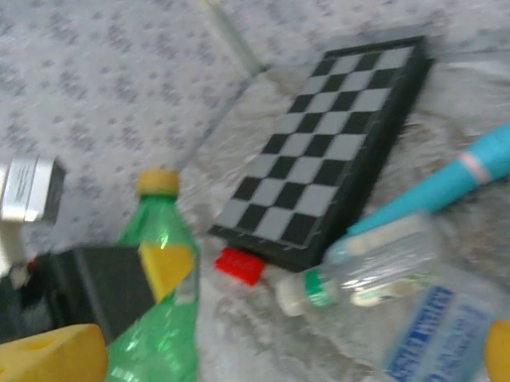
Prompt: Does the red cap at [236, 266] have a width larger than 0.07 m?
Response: No

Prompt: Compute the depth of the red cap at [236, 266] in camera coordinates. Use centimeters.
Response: 47.7 cm

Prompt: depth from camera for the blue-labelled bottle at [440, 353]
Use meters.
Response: 0.265 m

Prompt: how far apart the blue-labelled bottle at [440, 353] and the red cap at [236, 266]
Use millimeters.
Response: 273 mm

